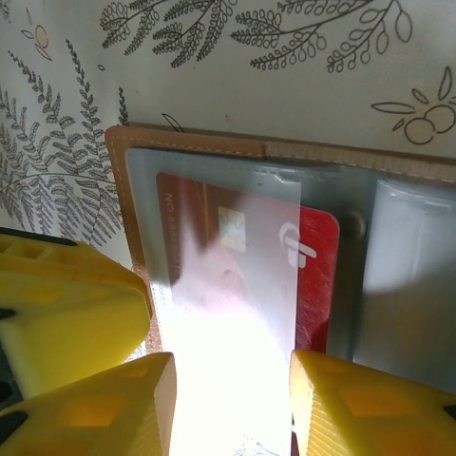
lateral move to align with the wallet (cm; use signs: + is left): -3.9
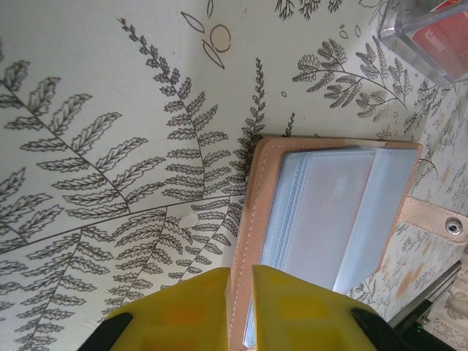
lateral move to align with the red credit card (cm; positive means left): -10.0
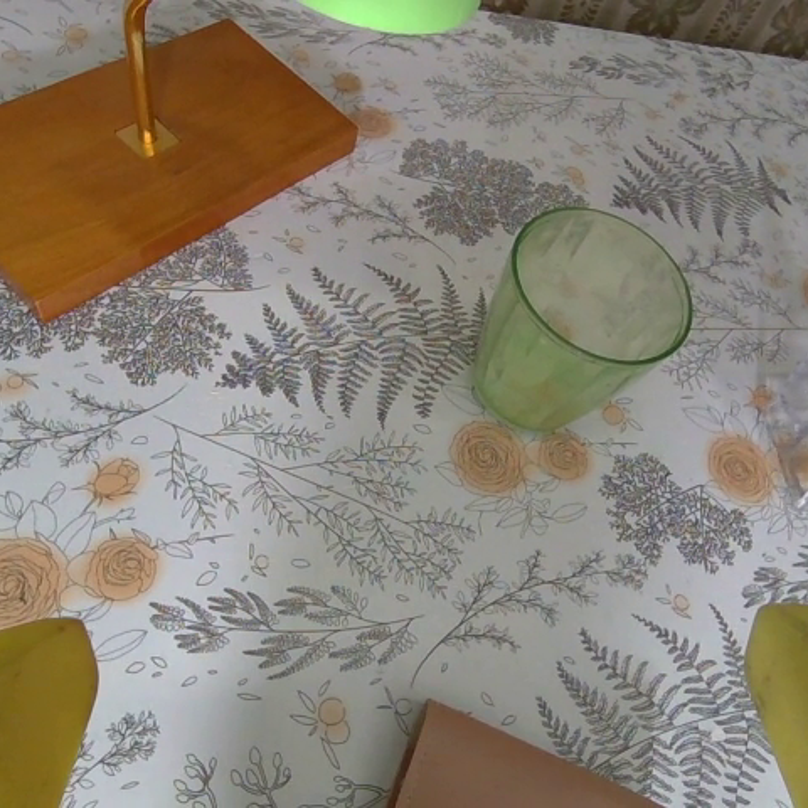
lateral move to align with the green cup at (593, 303) (cm; positive means left): -9.1
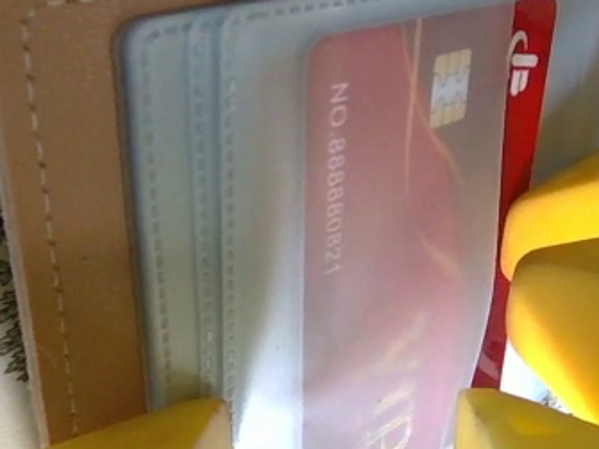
lateral move to align with the red credit card at (403, 99) (cm; use signs: + is left): -0.9
